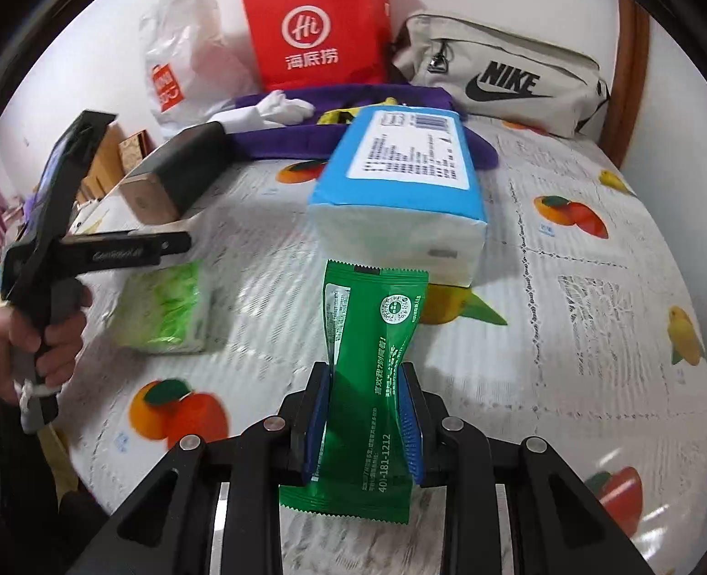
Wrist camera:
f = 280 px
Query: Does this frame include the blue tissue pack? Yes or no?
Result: yes
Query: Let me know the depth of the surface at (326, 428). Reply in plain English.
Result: Looks like 10.5 cm.
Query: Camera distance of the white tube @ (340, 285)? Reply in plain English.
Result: The camera can't see the white tube from here.
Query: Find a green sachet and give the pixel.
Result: (371, 367)
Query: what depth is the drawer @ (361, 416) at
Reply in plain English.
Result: The camera can't see the drawer from here.
